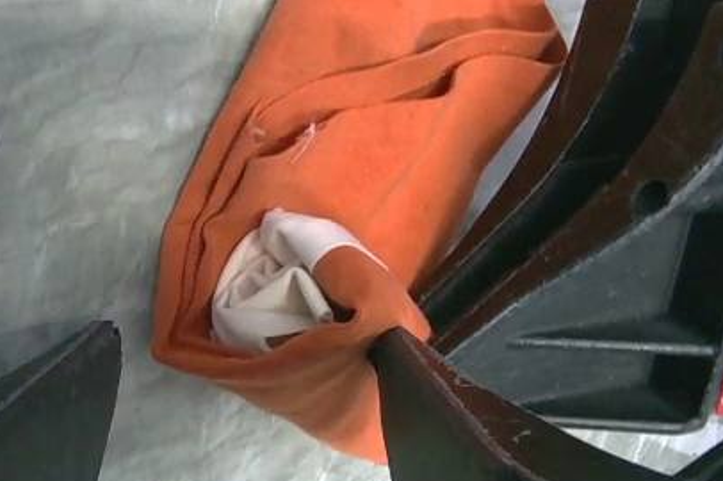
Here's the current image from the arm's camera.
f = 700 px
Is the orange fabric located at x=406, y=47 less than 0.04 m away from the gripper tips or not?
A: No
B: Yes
A
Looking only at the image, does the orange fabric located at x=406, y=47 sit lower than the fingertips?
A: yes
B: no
B
